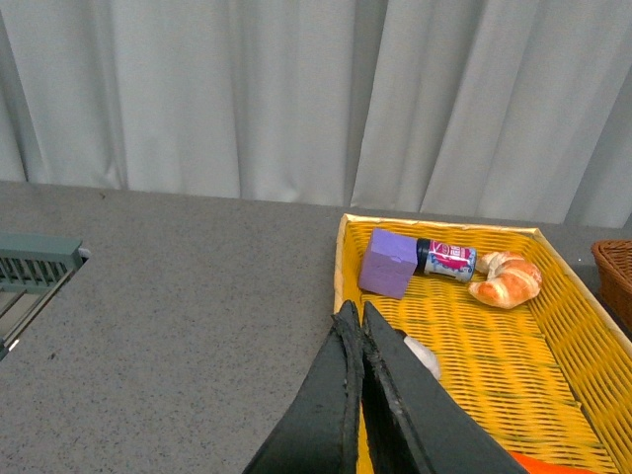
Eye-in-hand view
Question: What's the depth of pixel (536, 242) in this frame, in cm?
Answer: 55.6 centimeters

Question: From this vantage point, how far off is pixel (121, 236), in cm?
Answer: 60.0 centimeters

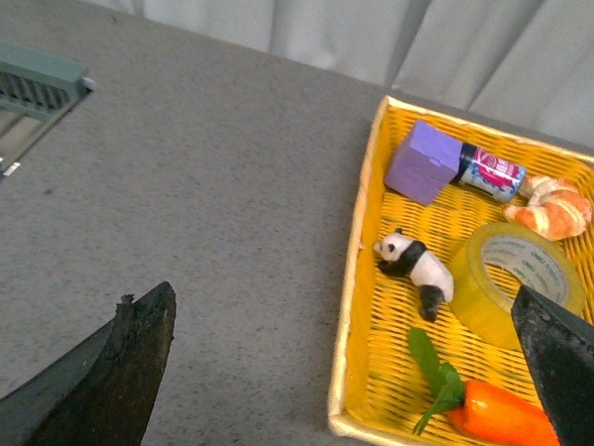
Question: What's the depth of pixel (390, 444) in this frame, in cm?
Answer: 23.7 centimeters

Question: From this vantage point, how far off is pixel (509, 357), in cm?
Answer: 36.2 centimeters

